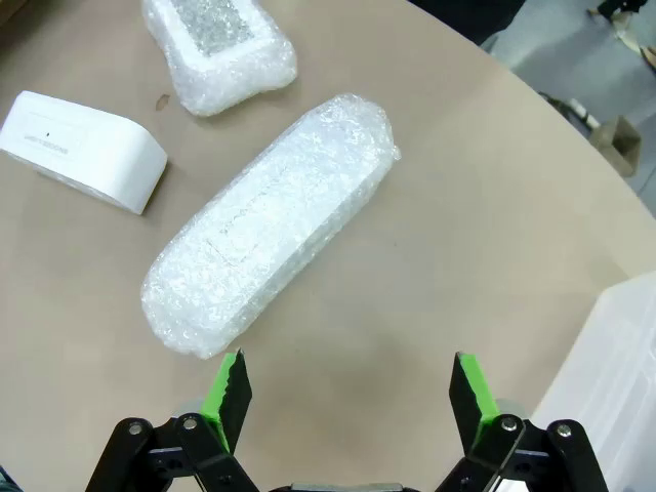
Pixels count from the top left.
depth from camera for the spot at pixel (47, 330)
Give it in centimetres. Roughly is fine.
23cm
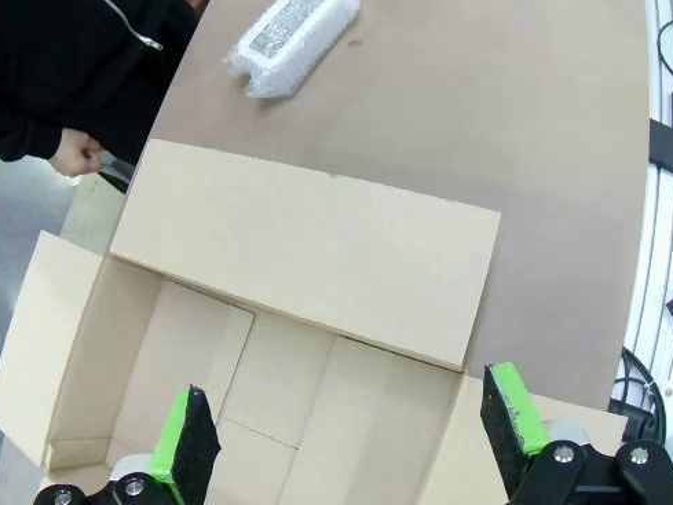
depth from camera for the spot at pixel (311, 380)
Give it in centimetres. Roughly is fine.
48cm
